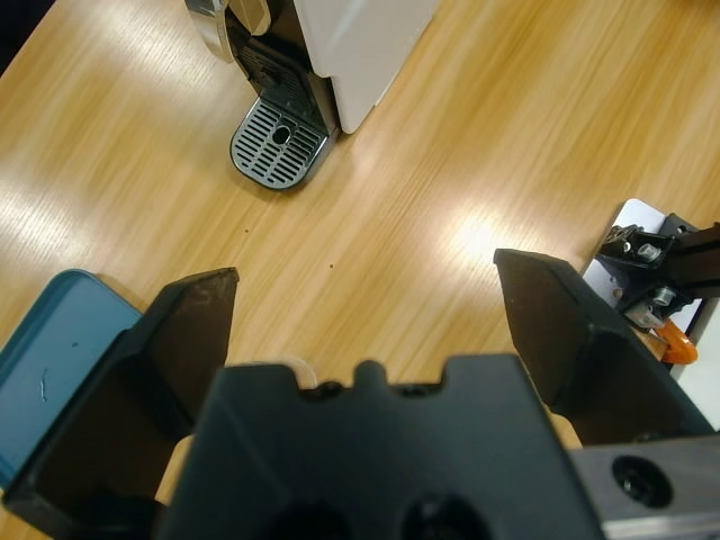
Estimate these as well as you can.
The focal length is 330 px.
How far is the spot at pixel (141, 270) from where the picture was taken?
About 35.1 centimeters.

The spot at pixel (338, 43) and the spot at pixel (601, 138): distance?
About 28.1 centimeters.

Estimate how far from the lens the spot at pixel (466, 37) is.
About 35.3 centimeters.

What is the distance between the camera and the spot at pixel (338, 43)?
About 23.2 centimeters.

Along the viewing direction, how far away is the spot at pixel (482, 45)?
About 35.2 centimeters.

